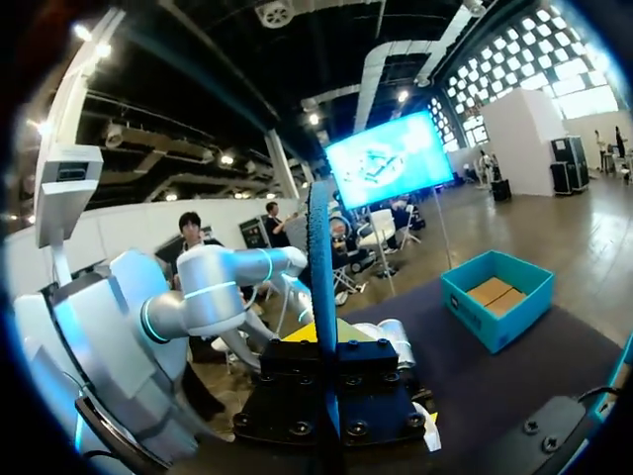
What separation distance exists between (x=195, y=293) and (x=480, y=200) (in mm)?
6408

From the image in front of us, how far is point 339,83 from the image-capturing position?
4.391 metres

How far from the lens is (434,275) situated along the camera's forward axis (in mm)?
2468

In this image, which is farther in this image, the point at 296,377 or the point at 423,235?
the point at 423,235

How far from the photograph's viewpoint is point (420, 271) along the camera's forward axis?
9.014ft

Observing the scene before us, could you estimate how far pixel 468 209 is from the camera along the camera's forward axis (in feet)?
14.651

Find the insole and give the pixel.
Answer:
(320, 246)

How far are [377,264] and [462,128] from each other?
248.90 inches

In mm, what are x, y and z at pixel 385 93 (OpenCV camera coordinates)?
(1696, -4626, 5055)

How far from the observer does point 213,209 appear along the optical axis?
160.19 inches

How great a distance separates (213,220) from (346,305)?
330.6 cm

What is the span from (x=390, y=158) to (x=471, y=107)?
631.9cm

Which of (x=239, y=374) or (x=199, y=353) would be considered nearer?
(x=239, y=374)

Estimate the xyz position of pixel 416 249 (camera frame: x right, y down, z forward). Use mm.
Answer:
(1578, 117, 3573)

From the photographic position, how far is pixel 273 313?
10.468ft

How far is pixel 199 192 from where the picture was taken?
4.769 m

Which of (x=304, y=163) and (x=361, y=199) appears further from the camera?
(x=304, y=163)

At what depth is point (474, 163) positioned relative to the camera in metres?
5.672
